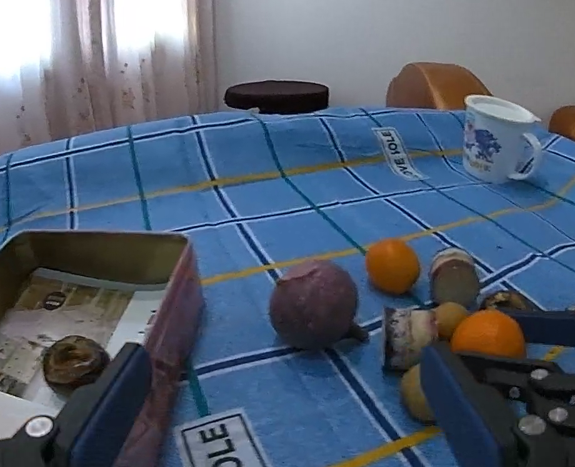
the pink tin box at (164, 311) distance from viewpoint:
17.5 centimetres
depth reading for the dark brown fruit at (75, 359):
16.6 centimetres
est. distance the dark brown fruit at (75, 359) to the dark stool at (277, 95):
200.2 centimetres
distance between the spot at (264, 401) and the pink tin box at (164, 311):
6.6 centimetres
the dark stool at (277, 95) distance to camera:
199.3 centimetres
